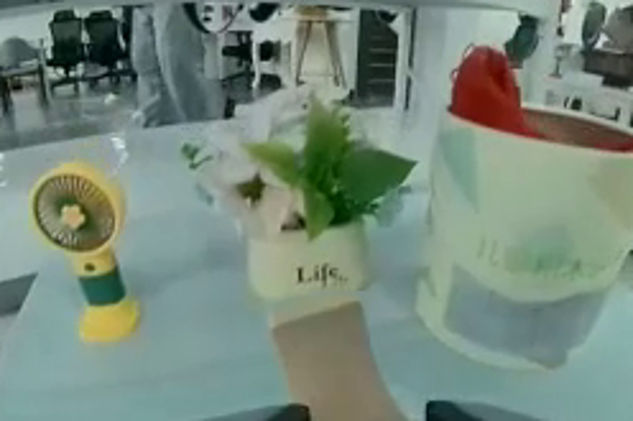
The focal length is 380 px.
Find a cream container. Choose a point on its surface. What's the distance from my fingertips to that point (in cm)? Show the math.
Where the fingertips would meet: at (394, 397), depth: about 11.0 cm
Cream container: at (537, 266), depth: about 25.2 cm
Forward = object depth - fingertip depth = 25.2 - 11.0 = 14.2 cm
Right of the fingertips: about 10.9 cm
Down from the fingertips: about -2.2 cm
Total distance = sqrt(forward^2 + right^2 + down^2) = sqrt(14.2^2 + 10.9^2 + (-2.2)^2) = 18.0 cm
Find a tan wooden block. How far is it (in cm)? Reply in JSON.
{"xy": [350, 399], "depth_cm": 10.4}
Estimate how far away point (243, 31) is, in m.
3.793
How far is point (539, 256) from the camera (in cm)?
24.8
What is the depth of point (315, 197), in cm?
30.5
